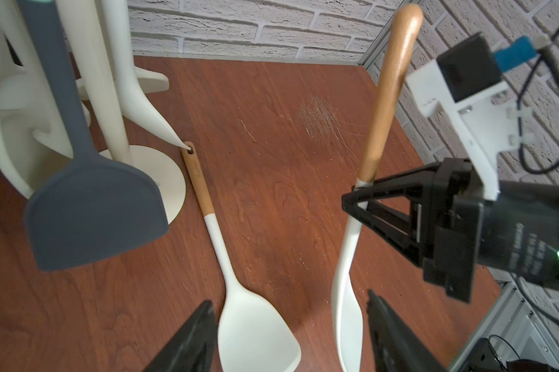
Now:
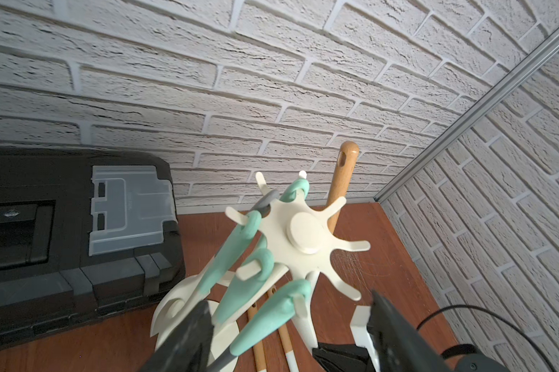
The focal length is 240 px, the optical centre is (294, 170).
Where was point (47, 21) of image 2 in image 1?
out of view
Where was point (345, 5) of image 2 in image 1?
out of view
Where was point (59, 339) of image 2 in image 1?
out of view
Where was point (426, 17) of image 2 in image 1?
out of view
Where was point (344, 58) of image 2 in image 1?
out of view
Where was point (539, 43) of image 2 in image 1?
out of view
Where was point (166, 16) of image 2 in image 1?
out of view
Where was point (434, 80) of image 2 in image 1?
out of view
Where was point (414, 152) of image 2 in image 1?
out of view
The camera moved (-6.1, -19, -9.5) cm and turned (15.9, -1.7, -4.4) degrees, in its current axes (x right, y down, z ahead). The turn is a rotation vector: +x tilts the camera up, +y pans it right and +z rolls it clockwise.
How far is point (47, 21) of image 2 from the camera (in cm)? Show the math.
Same point in image 1: out of view, so can't triangulate
Depth by eye ≈ 26.4 cm
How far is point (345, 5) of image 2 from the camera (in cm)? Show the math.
Same point in image 1: out of view, so can't triangulate
Depth by eye ≈ 35.0 cm
